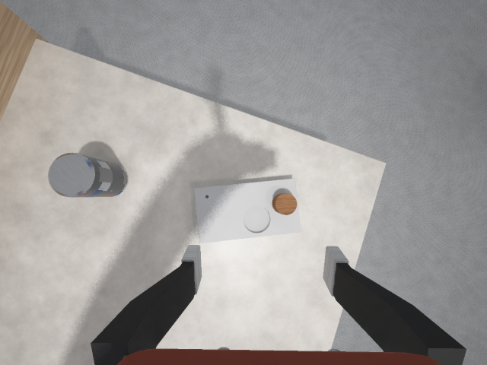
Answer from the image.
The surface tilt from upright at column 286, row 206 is 90°.
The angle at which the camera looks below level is 85°.
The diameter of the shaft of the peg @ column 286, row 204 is 3.8cm.
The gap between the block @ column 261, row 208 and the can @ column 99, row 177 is 13.4cm.
